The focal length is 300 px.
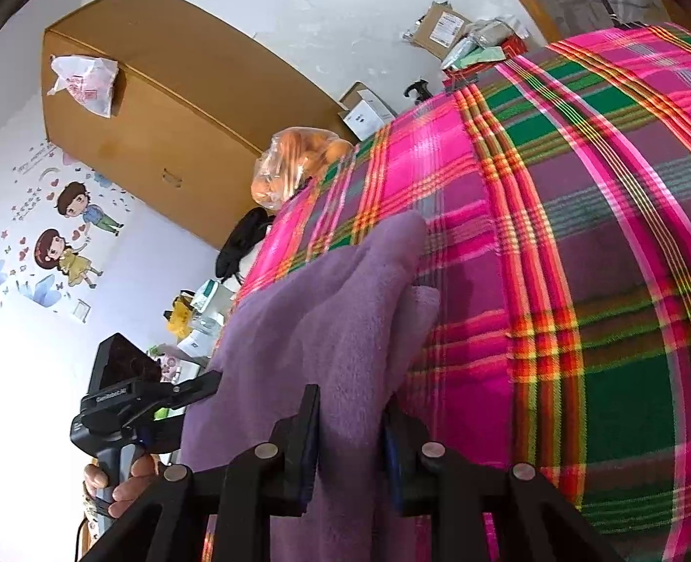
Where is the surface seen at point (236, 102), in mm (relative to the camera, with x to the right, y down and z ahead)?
(-383, -643, 887)

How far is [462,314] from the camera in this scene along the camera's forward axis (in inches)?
5.63

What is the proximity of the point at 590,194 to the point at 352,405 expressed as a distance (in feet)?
0.511

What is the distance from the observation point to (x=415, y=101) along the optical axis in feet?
3.639

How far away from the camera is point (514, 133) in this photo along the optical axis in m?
0.183

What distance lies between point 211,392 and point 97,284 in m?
1.473

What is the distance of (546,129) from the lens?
0.524 feet

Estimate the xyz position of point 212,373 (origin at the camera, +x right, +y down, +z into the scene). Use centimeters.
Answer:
(-10.2, 6.8, 20.5)

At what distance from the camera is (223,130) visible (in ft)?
2.795

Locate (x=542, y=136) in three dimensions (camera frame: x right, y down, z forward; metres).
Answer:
(0.135, -0.105, 0.159)

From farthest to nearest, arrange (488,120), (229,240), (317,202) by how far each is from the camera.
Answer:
(229,240)
(317,202)
(488,120)

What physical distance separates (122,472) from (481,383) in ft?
0.931

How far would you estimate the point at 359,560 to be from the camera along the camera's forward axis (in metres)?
0.070

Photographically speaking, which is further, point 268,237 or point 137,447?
point 268,237

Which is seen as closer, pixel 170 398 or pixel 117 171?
pixel 170 398

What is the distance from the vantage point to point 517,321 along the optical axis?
0.386 feet

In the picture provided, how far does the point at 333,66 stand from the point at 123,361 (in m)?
1.338

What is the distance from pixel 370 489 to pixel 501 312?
0.095 metres

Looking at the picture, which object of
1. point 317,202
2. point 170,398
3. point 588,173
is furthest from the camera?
point 317,202

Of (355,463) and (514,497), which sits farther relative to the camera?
(355,463)

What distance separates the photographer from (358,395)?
3.93 inches

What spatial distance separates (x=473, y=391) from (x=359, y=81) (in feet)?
4.507

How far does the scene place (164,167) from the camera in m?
1.046
